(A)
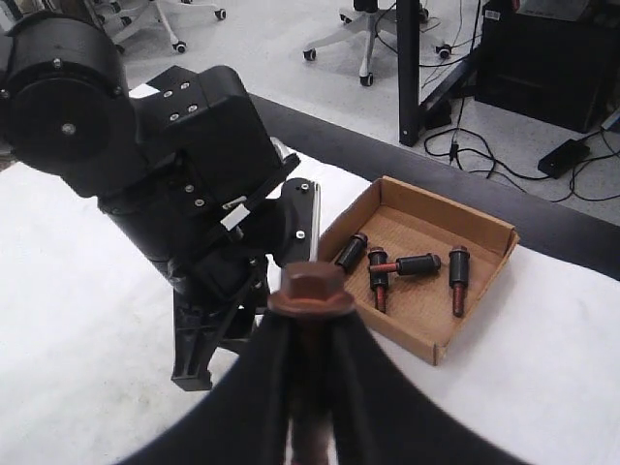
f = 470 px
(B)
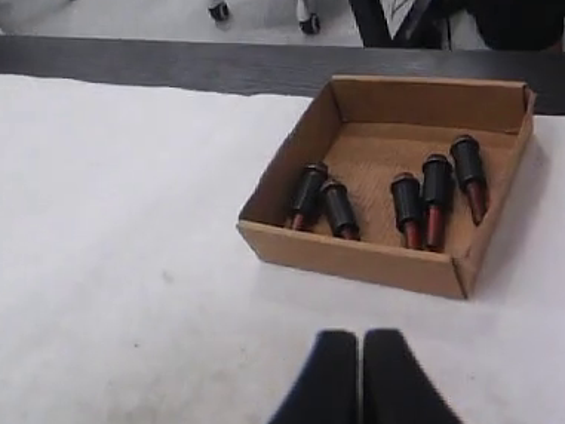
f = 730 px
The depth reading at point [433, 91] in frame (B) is 502 millimetres.
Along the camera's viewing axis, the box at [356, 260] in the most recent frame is 435 millimetres out.
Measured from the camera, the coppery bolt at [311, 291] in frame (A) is 108 millimetres away.
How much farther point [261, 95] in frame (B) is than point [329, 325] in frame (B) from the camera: 191 millimetres.
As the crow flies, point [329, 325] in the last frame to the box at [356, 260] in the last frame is 43 millimetres.
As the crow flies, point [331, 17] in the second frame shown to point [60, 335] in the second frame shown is 1679 millimetres.
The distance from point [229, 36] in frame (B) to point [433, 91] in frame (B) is 1734 millimetres.
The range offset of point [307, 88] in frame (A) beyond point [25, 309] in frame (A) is 1501 millimetres.
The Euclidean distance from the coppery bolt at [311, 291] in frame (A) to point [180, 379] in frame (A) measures 228 millimetres.
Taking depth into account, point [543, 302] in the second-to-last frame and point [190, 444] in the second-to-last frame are 450 millimetres apart.
